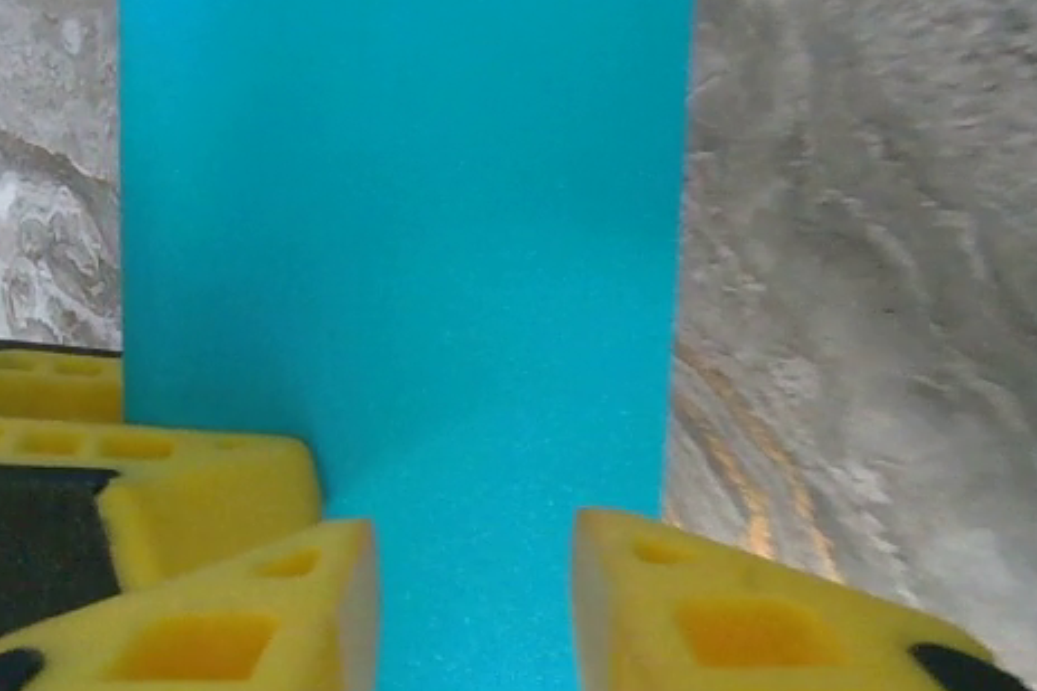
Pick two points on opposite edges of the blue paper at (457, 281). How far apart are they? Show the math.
Physical size: about 8.7 cm
Edge pixels: (126, 281), (673, 281)
Apparent size = 673 - 126 = 547 px
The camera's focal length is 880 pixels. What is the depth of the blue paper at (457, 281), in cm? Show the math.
Depth = focal length * physical size / apparent size = 880 * 8.7 / 547 = 14.0 cm
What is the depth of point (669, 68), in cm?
12.3
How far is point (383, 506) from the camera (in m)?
0.14
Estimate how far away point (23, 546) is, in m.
0.11
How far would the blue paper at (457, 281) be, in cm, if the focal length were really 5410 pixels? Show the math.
Depth = focal length * physical size / apparent size = 5410 * 8.7 / 547 = 86.0 cm
